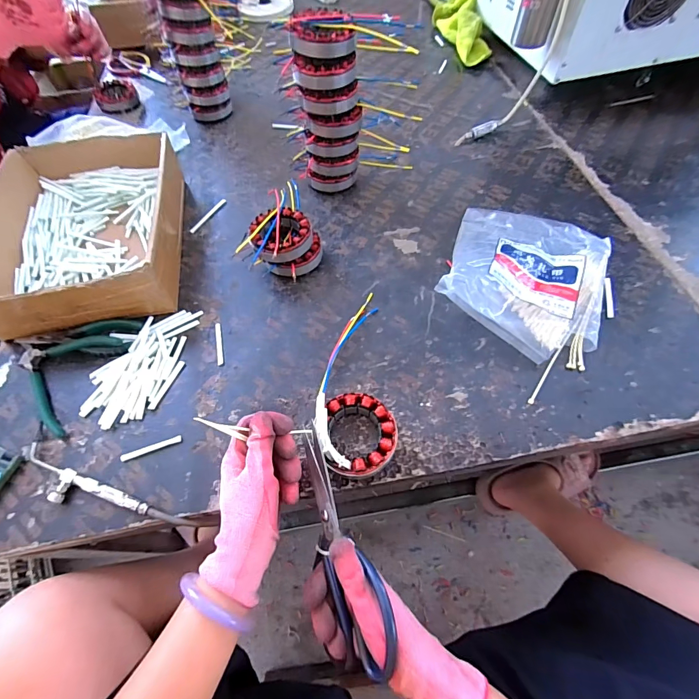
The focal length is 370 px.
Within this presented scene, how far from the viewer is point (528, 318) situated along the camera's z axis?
472 mm

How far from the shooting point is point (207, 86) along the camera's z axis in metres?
0.685

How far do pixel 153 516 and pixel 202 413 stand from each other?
0.368 feet

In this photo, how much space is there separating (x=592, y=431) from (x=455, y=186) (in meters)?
0.432

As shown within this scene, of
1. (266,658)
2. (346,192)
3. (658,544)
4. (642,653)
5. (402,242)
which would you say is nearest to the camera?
(642,653)

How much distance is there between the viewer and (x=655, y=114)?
0.724 m

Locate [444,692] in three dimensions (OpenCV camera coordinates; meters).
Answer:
(0.068, 0.244, 0.274)

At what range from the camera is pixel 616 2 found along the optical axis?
1.998 ft

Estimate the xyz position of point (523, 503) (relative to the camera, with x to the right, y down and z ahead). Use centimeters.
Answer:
(31.3, 27.7, 68.6)

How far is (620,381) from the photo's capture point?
439 millimetres

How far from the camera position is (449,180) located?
25.00 inches

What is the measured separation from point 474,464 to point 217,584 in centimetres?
26.5

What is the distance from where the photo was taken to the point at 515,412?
42.3 cm

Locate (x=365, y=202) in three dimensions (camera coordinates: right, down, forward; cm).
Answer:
(2.7, -24.8, 61.2)

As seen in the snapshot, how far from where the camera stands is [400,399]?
1.422ft

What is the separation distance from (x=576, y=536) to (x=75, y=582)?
0.616 metres

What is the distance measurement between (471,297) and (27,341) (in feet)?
1.838

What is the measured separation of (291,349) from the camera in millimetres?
471

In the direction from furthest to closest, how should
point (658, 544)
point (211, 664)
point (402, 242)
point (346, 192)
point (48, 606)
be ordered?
point (658, 544) → point (346, 192) → point (402, 242) → point (48, 606) → point (211, 664)

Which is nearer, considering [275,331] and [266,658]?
[275,331]

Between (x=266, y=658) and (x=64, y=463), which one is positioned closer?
(x=64, y=463)

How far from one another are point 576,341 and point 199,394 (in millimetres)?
464

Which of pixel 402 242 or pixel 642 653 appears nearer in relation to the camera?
pixel 642 653
